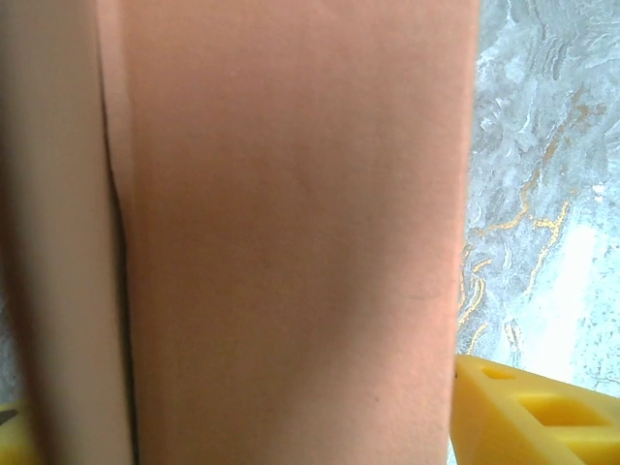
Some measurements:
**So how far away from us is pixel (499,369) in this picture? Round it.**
about 8 cm

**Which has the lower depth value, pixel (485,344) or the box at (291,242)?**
the box at (291,242)

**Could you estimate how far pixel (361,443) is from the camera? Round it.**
about 6 cm

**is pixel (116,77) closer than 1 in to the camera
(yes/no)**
no

